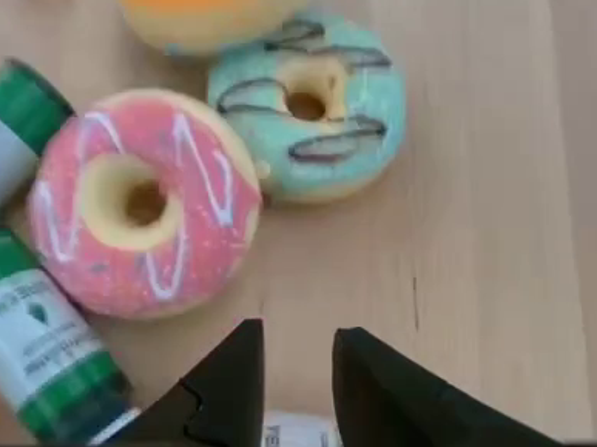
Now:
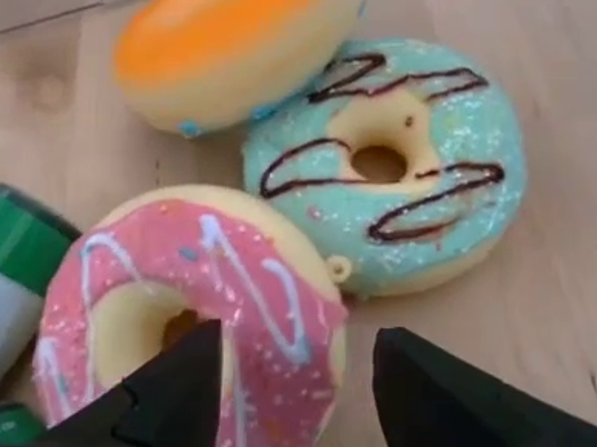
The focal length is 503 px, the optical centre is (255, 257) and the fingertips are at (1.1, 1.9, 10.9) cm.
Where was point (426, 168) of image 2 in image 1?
[336, 115]
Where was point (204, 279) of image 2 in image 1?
[169, 157]
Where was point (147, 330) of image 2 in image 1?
[122, 187]
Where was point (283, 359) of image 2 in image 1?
[214, 217]
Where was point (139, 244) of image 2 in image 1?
[125, 125]
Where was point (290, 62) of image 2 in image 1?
[256, 16]
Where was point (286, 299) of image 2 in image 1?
[223, 180]
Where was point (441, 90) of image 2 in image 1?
[358, 62]
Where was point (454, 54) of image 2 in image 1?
[373, 38]
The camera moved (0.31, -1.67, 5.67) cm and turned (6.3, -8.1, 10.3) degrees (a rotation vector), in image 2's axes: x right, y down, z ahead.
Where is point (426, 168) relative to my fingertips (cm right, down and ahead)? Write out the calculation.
In image 1: (336, 115)
Lens distortion: small
With the camera's turn undone = (336, 115) rotated by (-6.3, 8.1, -10.3) degrees = (385, 151)
Parallax in x = 385 − 426 = -41 px
Pixels from centre = 385 − 255 = 130 px
Depth = (focal length × move right − pixels from centre × move ahead) ÷ parallax = (503 × 0.31 − 130 × 5.67) ÷ (-41) = (155.93 − 737.1) ÷ (-41) = -581.17 ÷ (-41) = 14.2 cm
Right of the camera = (x − centre x) × depth ÷ focal length = (426 − 255) × 14.2 ÷ 503 = 4.8 cm
Down from the camera = (y − centre y) × depth ÷ focal length = (168 − 257) × 14.2 ÷ 503 = -2.5 cm
Offset = (right, down, depth) − fingertips = (4.8, -2.5, 14.2) − (1.1, 1.9, 10.9) = (3.7, -4.4, 3.3) cm
Between the fingers? no
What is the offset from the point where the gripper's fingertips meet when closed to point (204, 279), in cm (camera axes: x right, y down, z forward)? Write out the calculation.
In image 1: (169, 157)
Lens distortion: small
With the camera's turn undone = (169, 157) rotated by (-6.3, 8.1, -10.3) degrees = (230, 225)
Parallax in y = 225 − 279 = -54 px
Pixels from centre = 225 − 257 = -32 px
Depth = (focal length × move down − pixels from centre × move ahead) ÷ parallax = (503 × (-1.67) − (-32) × 5.67) ÷ (-54) = (-840.01 − (-181.44)) ÷ (-54) = -658.57 ÷ (-54) = 12.2 cm
Right of the camera = (x − centre x) × depth ÷ focal length = (204 − 255) × 12.2 ÷ 503 = -1.2 cm
Down from the camera = (y − centre y) × depth ÷ focal length = (279 − 257) × 12.2 ÷ 503 = 0.5 cm
Offset = (right, down, depth) − fingertips = (-1.2, 0.5, 12.2) − (1.1, 1.9, 10.9) = (-2.3, -1.4, 1.3) cm
Between the fingers? no
